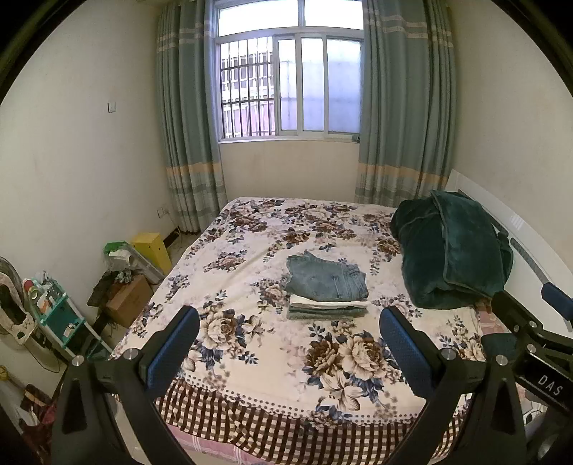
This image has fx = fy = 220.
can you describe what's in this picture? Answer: a room with a big bed under a flower-print cover, some folded cloth on top, a dark green bundle of fabric to the right, clutter along the left, and a curtained window at the back, with black gripper parts in the foreground.
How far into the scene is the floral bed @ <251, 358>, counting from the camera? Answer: The depth is 73.4 centimetres.
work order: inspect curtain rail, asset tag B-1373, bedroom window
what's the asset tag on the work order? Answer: B-1373
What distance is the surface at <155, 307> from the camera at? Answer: The surface at <155, 307> sits about 95.8 centimetres away.
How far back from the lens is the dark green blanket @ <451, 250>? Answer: Depth: 81.0 centimetres.
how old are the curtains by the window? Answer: i can't tell how old the curtains are from a photo.
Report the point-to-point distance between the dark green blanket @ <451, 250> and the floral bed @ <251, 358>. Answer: They're about 97.5 centimetres apart.
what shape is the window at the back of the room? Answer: rectangular
